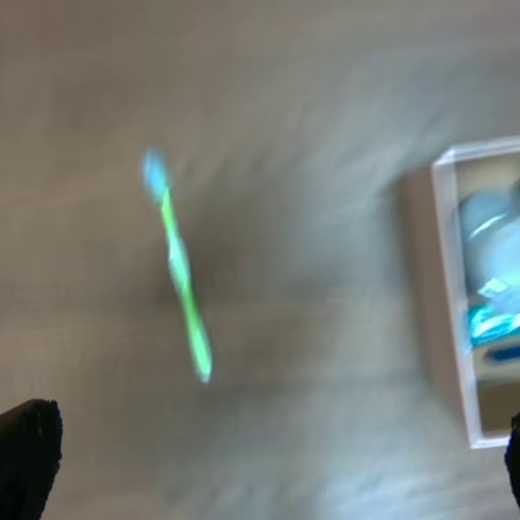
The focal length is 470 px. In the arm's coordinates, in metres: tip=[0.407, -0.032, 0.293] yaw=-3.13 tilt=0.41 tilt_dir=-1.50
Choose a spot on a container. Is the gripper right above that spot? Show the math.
Container: pixel (439, 312)
Spot straight below the gripper: (287, 285)
Gap right in the picture ≈ 0.106 m
Gap up in the picture ≈ -0.010 m
Picture right, in the arm's axes = (cos(yaw), sin(yaw)) = (cos(-3.13), sin(-3.13)) = (-1.000, -0.012)
Picture up, in the arm's axes = (-sin(yaw), cos(yaw)) = (0.012, -1.000)
Move = gap right × picture right + gap up × picture up = 0.106 × (-1.000, -0.012) + (-0.010) × (0.012, -1.000) = (-0.106, 0.009) m
New position = tip + move = (0.407, -0.032) + (-0.106, 0.009) = (0.301, -0.023) m
Distance to move = √((-0.106)² + 0.009²) = 0.106 m
Lined up (within 0.02 m)? 0.106 ≥ 0.02, so no
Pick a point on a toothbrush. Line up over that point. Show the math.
Toothbrush: pixel (179, 282)
Spot straight below the gripper: (287, 285)
Gap right in the picture ≈ -0.092 m
Gap up in the picture ≈ 0.001 m
Picture right, in the arm's axes = (cos(yaw), sin(yaw)) = (cos(-3.13), sin(-3.13)) = (-1.000, -0.012)
Picture up, in the arm's axes = (-sin(yaw), cos(yaw)) = (0.012, -1.000)
Move = gap right × picture right + gap up × picture up = -0.092 × (-1.000, -0.012) + 0.001 × (0.012, -1.000) = (0.092, 0.000) m
New position = tip + move = (0.407, -0.032) + (0.092, 0.000) = (0.499, -0.032) m
Distance to move = √(0.092² + 0.000²) = 0.092 m
Lined up already (within 0.02 m)? 0.092 ≥ 0.02, so no
